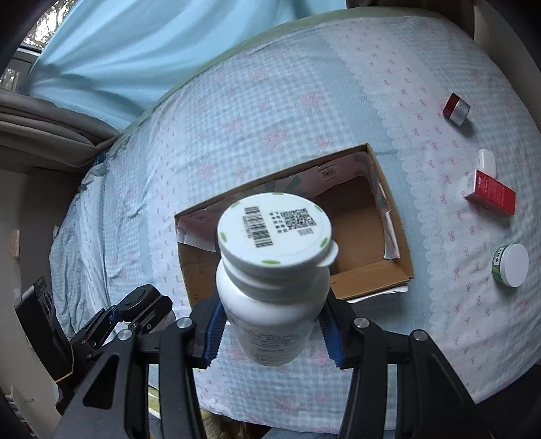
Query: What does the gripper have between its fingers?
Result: A white plastic bottle
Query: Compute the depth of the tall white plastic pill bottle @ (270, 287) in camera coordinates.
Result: Maybe 0.071 m.
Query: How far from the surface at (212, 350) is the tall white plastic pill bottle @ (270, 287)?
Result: 0.039 m
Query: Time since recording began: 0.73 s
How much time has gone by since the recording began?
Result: 0.73 s
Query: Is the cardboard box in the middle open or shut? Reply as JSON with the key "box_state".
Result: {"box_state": "open"}
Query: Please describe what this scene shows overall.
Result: A black gripper holds a white plastic bottle above an open cardboard box. The box sits on a pale blue patterned cloth, with a few small items such as a red box and a white round-lidded container off to the right. A smooth light blue cloth and some grey fabric are visible toward the upper left.
